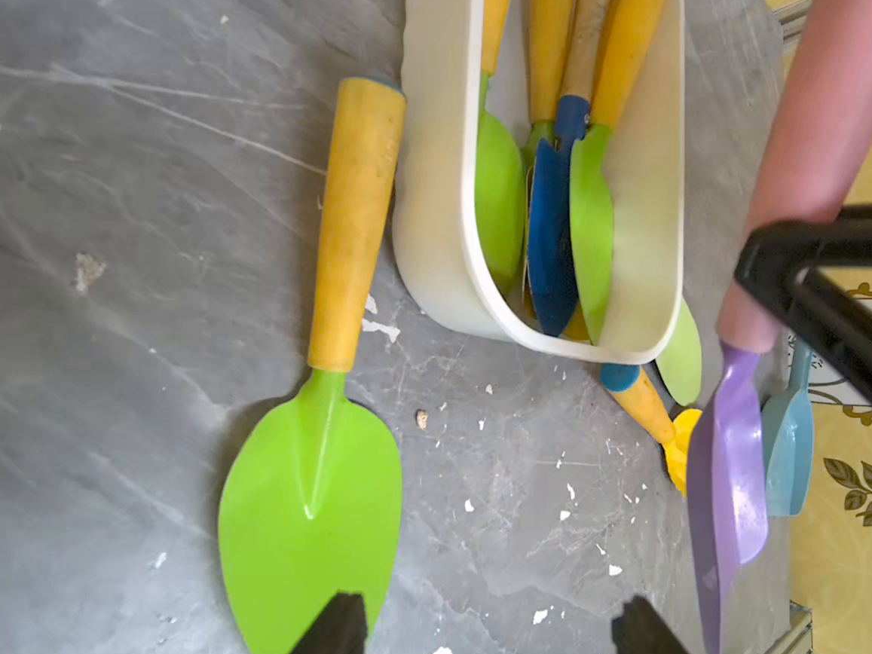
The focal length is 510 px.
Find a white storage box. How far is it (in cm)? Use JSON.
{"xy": [433, 221], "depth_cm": 18.6}
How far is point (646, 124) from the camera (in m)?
0.299
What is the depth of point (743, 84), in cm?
55.8
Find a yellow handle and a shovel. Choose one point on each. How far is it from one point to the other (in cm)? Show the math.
Yellow handle: at (368, 102), depth ~ 17.7 cm
Shovel: at (313, 485), depth ~ 19.1 cm
Difference across the image ~ 13.2 cm
Depth difference = 19.1 - 17.7 = 1.4 cm
Straight-line distance = sqrt(difference across the image**2 + depth difference**2) = sqrt(13.2**2 + 1.4**2) = 13.3 cm
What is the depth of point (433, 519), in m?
0.237
